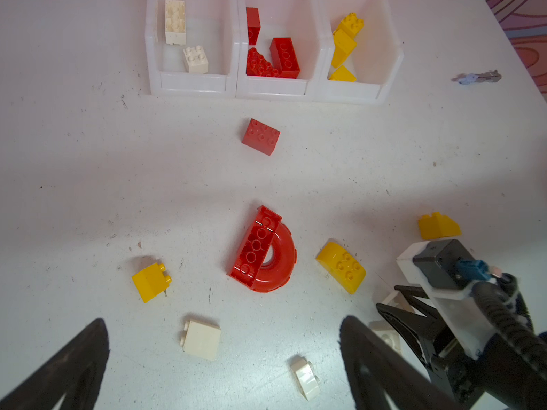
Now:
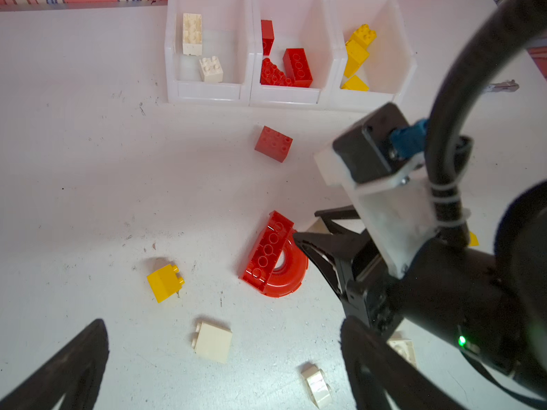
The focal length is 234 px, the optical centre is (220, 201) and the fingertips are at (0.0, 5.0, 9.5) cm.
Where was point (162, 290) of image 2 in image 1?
[148, 290]
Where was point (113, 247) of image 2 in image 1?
[96, 247]
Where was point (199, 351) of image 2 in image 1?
[188, 349]
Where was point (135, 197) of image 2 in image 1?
[119, 194]
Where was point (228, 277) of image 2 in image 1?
[217, 274]
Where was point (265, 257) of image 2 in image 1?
[253, 252]
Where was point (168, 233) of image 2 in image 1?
[154, 231]
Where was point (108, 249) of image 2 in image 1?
[92, 248]
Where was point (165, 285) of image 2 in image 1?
[152, 284]
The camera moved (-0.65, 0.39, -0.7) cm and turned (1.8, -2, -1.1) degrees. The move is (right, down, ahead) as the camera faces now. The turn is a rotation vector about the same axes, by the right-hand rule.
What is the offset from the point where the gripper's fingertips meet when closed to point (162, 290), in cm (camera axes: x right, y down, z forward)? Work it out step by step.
In image 1: (148, 290)
Lens distortion: small
Without the rotation = (148, 290) rotated by (-1.8, 2, 1.1) degrees = (154, 296)
Shift in x = 154 - 162 = -8 px, too small to triangulate
Depth by eye ~ 26.6 cm
Right of the camera ~ -6.6 cm
Down from the camera ~ 9.5 cm
From the fingertips = (right, down, depth) - fingertips = (-6.6, 9.5, 26.6) - (0.0, 5.0, 9.5) = (-6.6, 4.5, 17.1) cm
Is that point where the fingertips would close? no
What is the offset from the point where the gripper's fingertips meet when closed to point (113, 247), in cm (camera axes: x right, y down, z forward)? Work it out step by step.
In image 1: (96, 247)
Lens distortion: small
Without the rotation = (96, 247) rotated by (-1.8, 2, 1.1) degrees = (105, 252)
Shift in x = 105 - 113 = -8 px, too small to triangulate
Depth by eye ~ 30.4 cm
Right of the camera ~ -13.9 cm
Down from the camera ~ 5.7 cm
From the fingertips = (right, down, depth) - fingertips = (-13.9, 5.7, 30.4) - (0.0, 5.0, 9.5) = (-13.9, 0.7, 20.9) cm
Is that point where the fingertips would close? no
